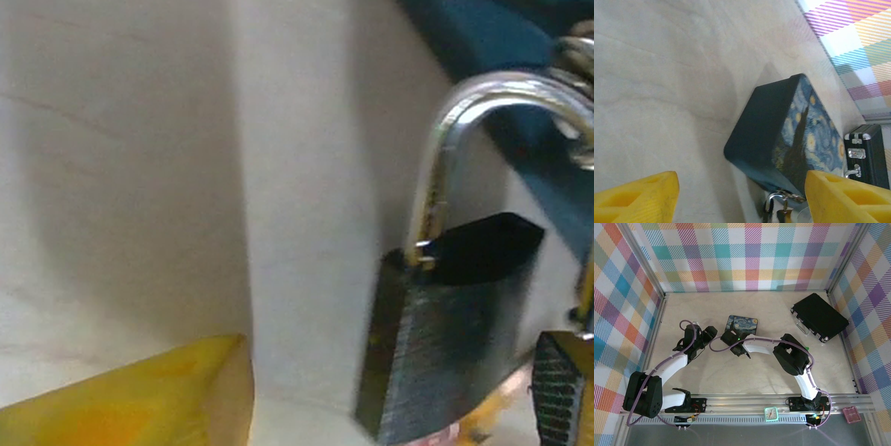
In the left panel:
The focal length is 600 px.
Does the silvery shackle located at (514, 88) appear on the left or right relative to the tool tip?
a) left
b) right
b
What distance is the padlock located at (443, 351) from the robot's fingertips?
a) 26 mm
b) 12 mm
b
